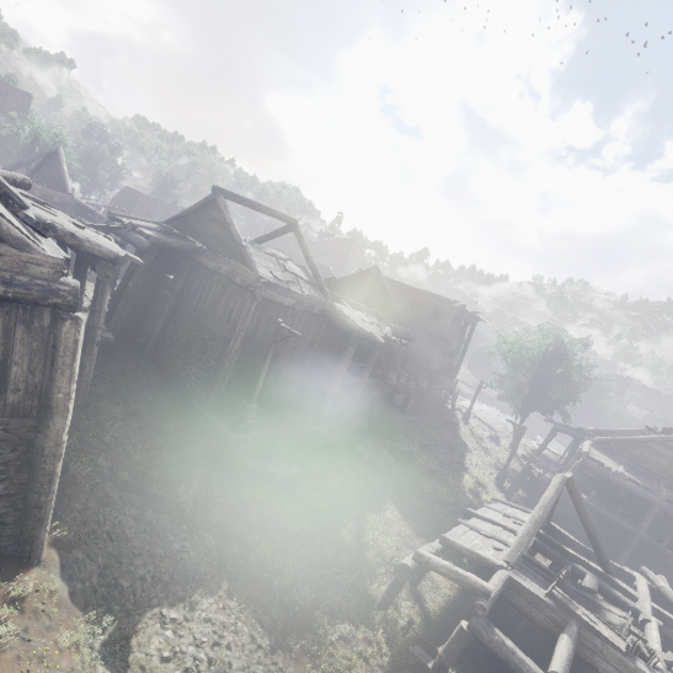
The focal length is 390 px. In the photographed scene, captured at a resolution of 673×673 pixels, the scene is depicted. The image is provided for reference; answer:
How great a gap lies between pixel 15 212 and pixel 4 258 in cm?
163

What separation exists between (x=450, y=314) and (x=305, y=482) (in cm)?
1918

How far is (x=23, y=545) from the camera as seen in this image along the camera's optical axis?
7.65 metres

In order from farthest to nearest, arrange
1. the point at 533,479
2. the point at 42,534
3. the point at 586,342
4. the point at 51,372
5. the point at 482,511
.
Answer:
the point at 586,342 > the point at 533,479 > the point at 482,511 > the point at 42,534 > the point at 51,372

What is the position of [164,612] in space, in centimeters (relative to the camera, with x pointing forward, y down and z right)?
(948, 662, -412)

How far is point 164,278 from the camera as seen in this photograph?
1995 cm

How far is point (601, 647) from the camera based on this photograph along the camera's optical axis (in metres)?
11.0

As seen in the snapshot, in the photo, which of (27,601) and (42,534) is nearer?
(27,601)

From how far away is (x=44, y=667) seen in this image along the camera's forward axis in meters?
6.66

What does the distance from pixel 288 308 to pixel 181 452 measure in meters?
7.48

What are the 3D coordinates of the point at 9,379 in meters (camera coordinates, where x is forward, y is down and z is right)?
(6.69, 0.72, -5.40)

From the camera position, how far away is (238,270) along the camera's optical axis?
1729cm

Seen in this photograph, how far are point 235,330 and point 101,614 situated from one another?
1012cm

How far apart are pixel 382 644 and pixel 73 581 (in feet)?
27.9

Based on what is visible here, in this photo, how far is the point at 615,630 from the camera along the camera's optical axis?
1152cm

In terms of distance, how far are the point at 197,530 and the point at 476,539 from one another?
1041cm

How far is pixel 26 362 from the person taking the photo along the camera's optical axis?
22.2 ft

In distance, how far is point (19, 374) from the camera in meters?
6.76

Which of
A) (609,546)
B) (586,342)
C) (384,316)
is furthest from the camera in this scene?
(586,342)

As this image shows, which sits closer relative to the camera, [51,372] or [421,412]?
[51,372]

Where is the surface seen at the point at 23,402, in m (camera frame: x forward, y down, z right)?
(6.97, 1.15, -5.38)

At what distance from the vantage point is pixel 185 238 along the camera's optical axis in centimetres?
1919

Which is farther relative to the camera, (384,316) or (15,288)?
(384,316)
